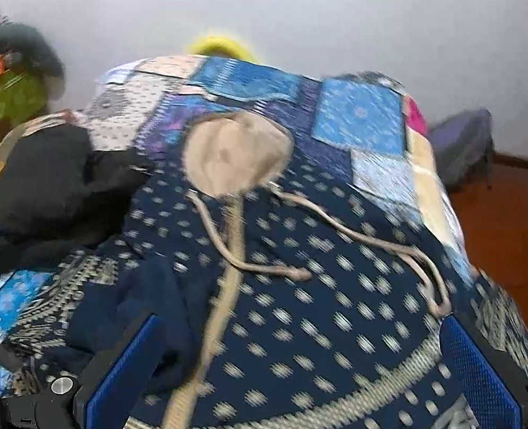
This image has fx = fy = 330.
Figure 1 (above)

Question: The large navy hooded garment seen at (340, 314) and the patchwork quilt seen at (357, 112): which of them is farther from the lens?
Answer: The patchwork quilt

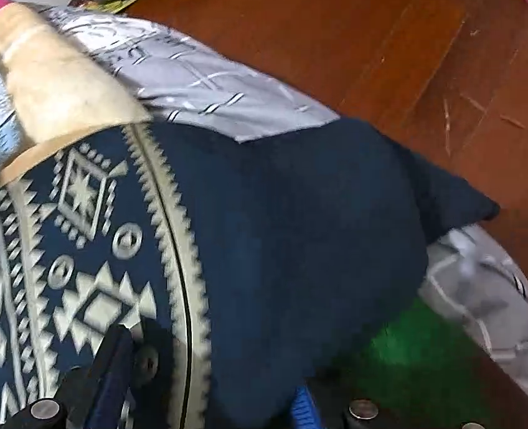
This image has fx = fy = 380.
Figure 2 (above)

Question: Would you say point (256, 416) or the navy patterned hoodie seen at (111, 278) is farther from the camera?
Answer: The navy patterned hoodie seen at (111, 278)

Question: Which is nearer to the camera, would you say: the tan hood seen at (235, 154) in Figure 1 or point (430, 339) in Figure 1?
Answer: Point (430, 339) in Figure 1

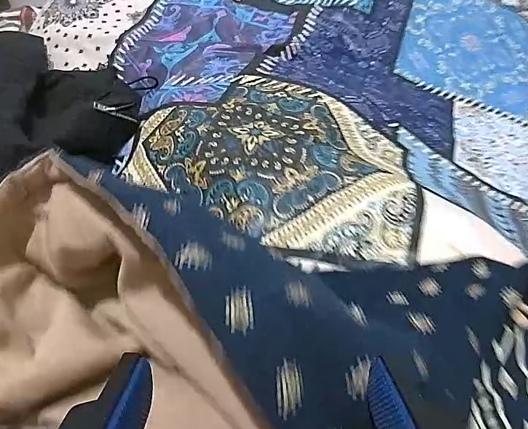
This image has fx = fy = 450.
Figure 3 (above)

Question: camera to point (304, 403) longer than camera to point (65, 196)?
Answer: No

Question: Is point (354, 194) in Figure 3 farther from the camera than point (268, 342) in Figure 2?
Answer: Yes

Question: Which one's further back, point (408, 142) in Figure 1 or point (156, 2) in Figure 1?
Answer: Point (156, 2) in Figure 1

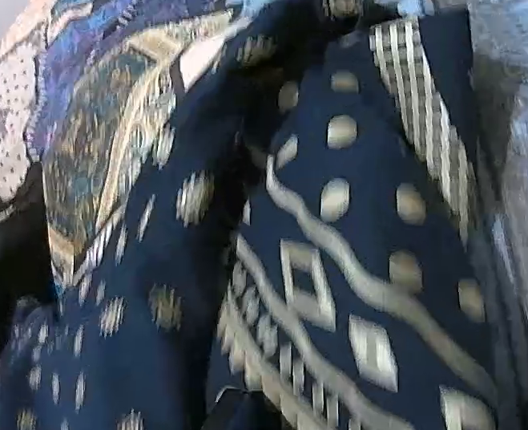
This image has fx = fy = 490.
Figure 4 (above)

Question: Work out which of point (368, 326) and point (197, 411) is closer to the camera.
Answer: Point (368, 326)

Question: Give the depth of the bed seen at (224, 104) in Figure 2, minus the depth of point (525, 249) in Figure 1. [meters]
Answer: -0.734 meters

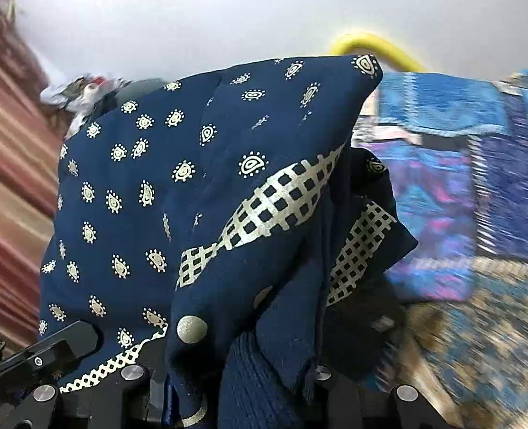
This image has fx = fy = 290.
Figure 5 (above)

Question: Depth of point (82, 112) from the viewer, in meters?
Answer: 1.309 meters

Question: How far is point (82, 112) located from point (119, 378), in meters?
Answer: 1.672 meters

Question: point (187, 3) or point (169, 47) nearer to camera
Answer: Point (187, 3)

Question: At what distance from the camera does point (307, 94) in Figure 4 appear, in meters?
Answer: 0.137 meters

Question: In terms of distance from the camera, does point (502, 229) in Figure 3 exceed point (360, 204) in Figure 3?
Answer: Yes

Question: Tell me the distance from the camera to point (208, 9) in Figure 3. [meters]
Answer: 0.525 meters

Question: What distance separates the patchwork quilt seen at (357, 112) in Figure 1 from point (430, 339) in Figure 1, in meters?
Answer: 0.540 meters

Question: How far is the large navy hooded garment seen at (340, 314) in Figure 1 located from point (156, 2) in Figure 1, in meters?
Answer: 1.484 meters

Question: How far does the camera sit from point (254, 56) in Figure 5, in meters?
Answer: 1.207 meters

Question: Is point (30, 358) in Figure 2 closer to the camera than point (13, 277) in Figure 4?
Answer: Yes

